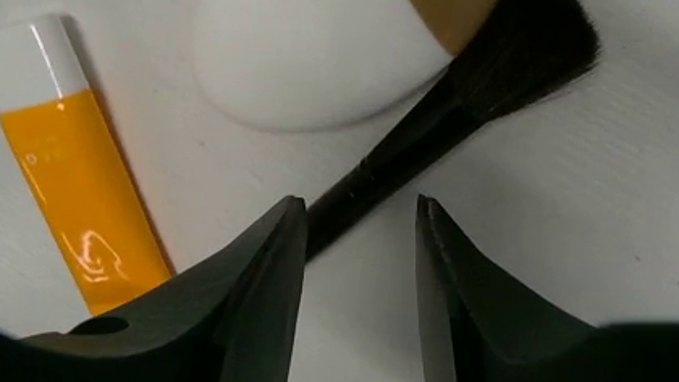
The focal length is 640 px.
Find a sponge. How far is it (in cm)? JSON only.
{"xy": [298, 20], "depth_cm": 17.0}
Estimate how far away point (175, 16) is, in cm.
20.5
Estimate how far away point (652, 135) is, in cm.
17.5
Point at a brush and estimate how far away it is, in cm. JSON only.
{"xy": [508, 52], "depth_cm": 16.4}
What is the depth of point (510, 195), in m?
0.193
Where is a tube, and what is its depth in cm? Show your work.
Pixel: (81, 174)
Edge pixels: (25, 181), (117, 139)
Size in the image = sqrt((117 - 25)^2 + (181 - 139)^2) = 101 px
Real size ≈ 3.5 cm
Depth = focal length * real size / size in the image = 640 * 3.5 / 101 = 22.2 cm
